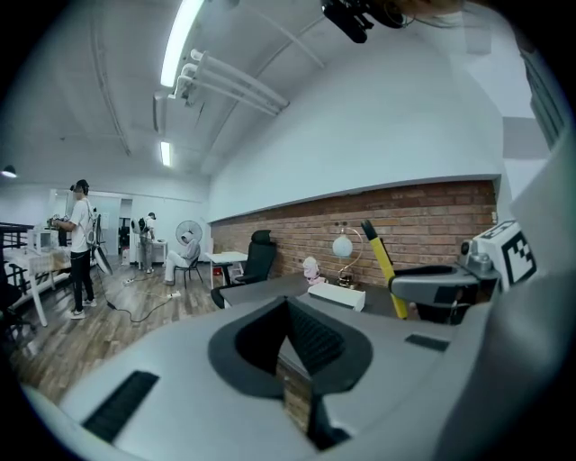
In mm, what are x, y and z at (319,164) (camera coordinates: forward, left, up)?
(1063, -269, 554)

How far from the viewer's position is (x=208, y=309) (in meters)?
1.603

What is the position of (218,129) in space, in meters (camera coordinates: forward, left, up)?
(2.228, 1.407, 2.066)

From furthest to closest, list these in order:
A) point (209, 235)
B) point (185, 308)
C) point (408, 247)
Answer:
point (209, 235) > point (185, 308) > point (408, 247)

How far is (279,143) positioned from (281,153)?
17.4 centimetres

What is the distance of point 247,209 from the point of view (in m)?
1.982

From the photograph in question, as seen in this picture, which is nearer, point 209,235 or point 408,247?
point 408,247

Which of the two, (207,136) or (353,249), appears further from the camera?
(207,136)

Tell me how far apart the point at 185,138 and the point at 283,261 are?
3.086m

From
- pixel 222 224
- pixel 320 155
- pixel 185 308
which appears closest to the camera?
pixel 320 155

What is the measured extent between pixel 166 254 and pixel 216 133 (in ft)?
11.514

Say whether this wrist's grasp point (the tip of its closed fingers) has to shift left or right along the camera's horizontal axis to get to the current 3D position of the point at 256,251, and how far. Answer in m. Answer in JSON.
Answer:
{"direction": "left", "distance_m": 0.388}

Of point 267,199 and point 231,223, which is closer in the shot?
point 267,199

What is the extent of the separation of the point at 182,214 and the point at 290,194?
13.804 feet

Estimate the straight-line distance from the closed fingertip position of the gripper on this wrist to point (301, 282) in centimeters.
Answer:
91.9

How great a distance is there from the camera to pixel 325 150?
1017 millimetres

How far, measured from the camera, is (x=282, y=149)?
144.1 cm

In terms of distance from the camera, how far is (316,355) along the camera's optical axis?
2.48 inches

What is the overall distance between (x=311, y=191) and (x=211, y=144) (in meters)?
3.081

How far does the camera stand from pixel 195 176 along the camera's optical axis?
401.6cm

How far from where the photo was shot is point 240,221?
8.035 feet

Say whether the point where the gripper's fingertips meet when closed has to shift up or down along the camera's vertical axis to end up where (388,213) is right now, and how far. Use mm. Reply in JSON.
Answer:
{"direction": "up", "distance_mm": 162}

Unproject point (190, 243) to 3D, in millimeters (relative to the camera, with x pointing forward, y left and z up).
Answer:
(2427, 1972, -278)

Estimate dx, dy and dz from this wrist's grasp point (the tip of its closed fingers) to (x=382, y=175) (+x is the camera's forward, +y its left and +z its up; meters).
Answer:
(0.598, -0.580, 0.394)

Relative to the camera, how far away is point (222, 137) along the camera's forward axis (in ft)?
8.096

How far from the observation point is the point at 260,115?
194.1 cm

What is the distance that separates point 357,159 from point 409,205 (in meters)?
0.464
